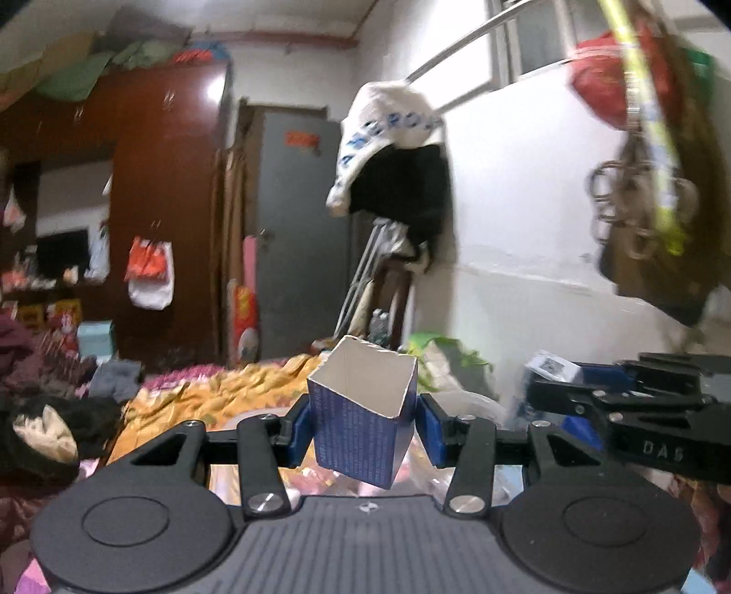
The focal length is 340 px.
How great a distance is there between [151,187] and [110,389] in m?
1.510

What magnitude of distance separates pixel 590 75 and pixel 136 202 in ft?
8.122

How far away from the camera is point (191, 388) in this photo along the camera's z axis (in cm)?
109.0

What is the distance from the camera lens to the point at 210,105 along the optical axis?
5.934ft

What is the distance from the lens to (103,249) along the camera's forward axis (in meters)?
2.056

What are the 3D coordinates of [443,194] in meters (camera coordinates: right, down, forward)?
(0.323, -0.535, 1.307)

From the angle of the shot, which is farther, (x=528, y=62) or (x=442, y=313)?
(x=442, y=313)

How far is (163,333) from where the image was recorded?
2.111 m

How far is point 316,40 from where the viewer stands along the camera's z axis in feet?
7.262

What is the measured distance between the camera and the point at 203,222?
203.3cm

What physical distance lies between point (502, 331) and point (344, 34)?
292.5cm

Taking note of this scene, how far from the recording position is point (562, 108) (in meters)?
0.709

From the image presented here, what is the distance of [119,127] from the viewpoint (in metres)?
1.611

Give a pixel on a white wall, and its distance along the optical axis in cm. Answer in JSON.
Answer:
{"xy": [525, 228], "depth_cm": 94.3}

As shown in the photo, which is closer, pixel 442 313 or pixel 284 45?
pixel 442 313

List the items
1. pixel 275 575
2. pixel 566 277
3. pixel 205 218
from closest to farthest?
pixel 275 575 → pixel 566 277 → pixel 205 218

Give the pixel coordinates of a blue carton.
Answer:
[363, 425]

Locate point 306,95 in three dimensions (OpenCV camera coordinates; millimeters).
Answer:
(-510, -1990, 2449)

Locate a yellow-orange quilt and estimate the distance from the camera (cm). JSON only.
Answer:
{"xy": [219, 392], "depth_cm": 109.6}

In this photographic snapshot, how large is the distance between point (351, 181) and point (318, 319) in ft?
5.624
